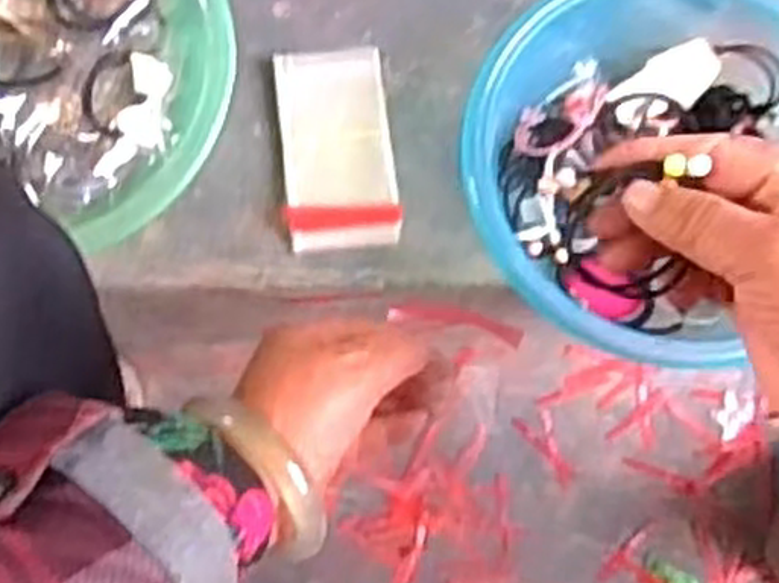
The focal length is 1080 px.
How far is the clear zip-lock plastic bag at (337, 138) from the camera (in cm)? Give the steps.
Endpoints: (328, 51), (345, 250)
Real size: about 12.1 cm
Size in the image = sqrt((345 - 328)^2 + (250 - 51)^2) = 200 px
Distance = focal length * real size / size in the image = 1080 * 12.1 / 200 = 65.3 cm
